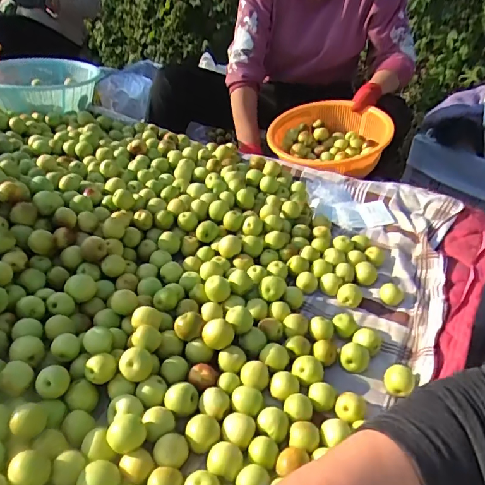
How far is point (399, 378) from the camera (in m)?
0.492
